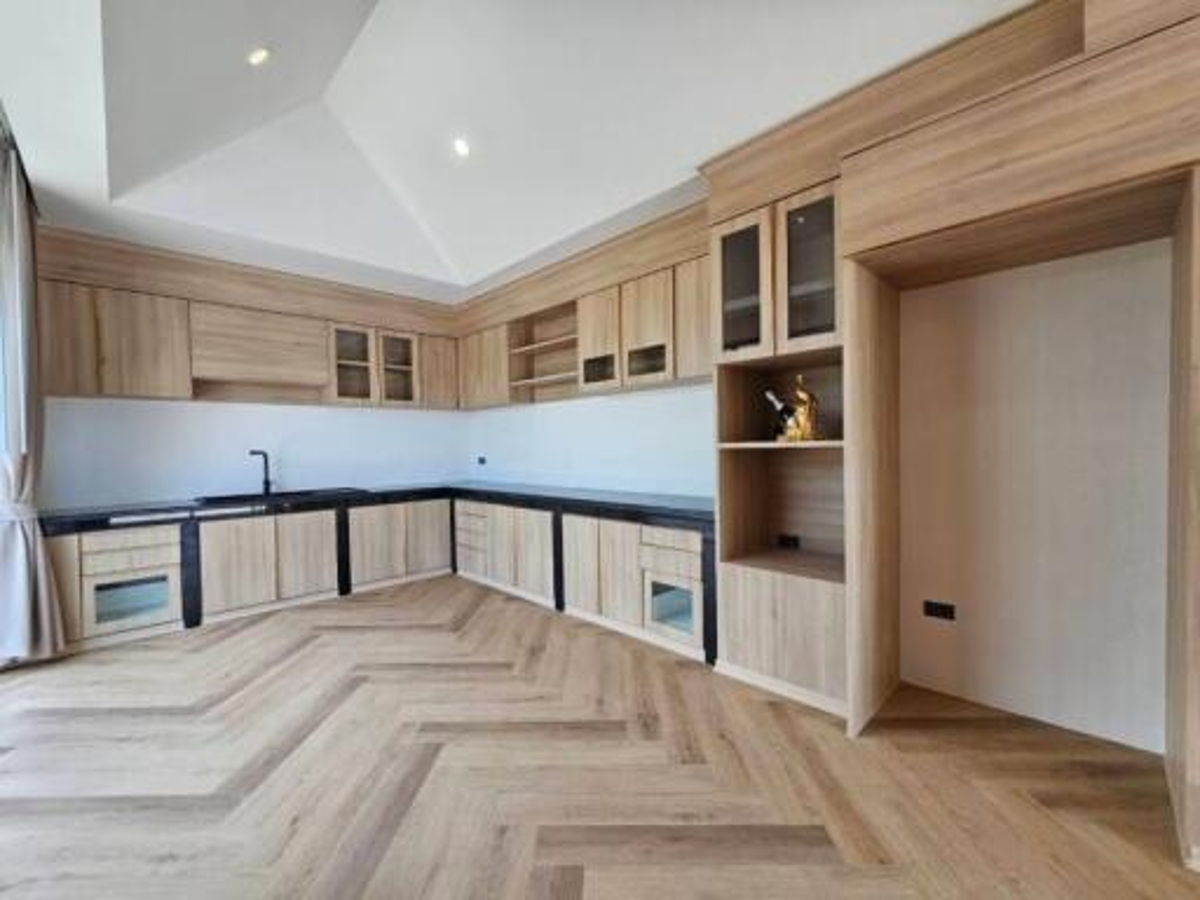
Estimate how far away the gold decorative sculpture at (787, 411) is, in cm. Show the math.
Opposite edges: (797, 375), (814, 440)
Physical span ≈ 32.5 cm
Span in pixels = √((814 − 797)² + (440 − 375)²) = 67 px
Focal length ≈ 530 px
Depth = focal length × physical span / span in pixels = 530 × 32.5 / 67 = 257.1 cm
